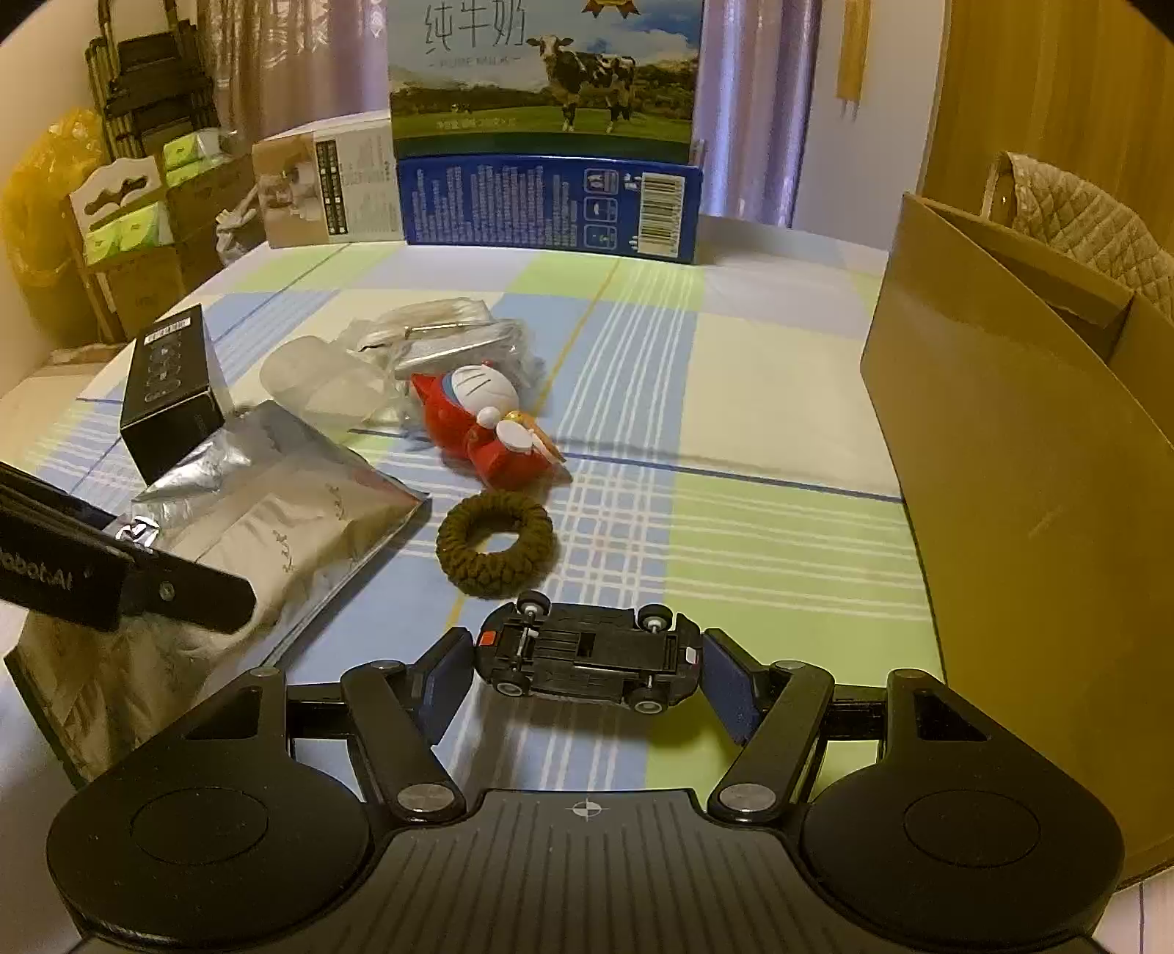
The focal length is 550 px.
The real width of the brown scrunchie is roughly 4.6 centimetres.
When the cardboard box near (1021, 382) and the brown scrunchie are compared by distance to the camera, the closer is the cardboard box.
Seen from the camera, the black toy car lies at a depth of 14.0 centimetres.
